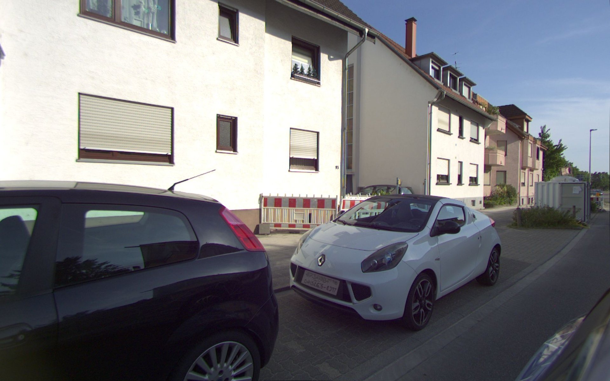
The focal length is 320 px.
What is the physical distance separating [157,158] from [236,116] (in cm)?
227

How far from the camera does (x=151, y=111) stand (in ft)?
23.3

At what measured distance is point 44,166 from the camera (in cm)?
593

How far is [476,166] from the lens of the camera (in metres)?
21.0

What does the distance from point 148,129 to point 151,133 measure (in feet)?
0.35

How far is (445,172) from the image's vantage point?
57.0 ft

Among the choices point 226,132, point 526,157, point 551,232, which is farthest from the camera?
point 526,157

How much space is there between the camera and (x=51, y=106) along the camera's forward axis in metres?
5.99

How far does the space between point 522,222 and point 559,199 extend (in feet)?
13.1

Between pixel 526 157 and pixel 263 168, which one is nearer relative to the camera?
pixel 263 168

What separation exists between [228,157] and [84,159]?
10.2 ft

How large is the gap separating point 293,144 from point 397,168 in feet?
29.2

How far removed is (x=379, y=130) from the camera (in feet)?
58.2

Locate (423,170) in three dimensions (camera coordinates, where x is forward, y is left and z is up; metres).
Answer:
(15.84, -6.13, 0.79)

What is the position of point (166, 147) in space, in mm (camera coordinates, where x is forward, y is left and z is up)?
(7301, 3108, 868)

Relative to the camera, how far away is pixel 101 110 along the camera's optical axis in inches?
256

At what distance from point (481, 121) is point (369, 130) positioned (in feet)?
29.1

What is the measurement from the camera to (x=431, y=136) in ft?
51.2

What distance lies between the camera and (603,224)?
540 inches

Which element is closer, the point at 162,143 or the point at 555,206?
the point at 162,143

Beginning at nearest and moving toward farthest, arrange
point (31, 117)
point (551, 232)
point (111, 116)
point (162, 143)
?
point (31, 117) → point (111, 116) → point (162, 143) → point (551, 232)

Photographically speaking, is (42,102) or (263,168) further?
(263,168)

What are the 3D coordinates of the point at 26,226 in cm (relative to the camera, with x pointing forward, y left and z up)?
(152, 132, -18)
